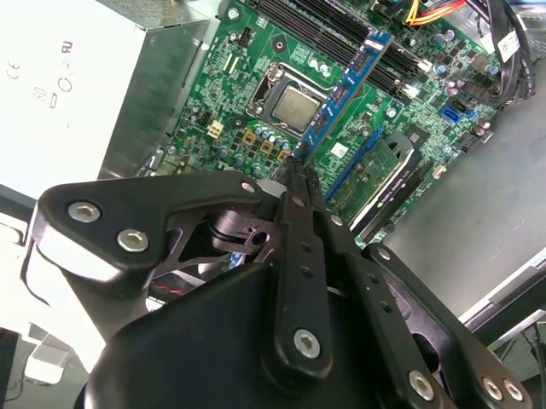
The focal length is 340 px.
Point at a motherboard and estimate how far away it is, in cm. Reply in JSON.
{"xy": [279, 57], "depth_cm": 28.0}
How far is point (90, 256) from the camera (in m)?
0.068
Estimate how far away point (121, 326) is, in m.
0.069
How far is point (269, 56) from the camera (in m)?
0.280
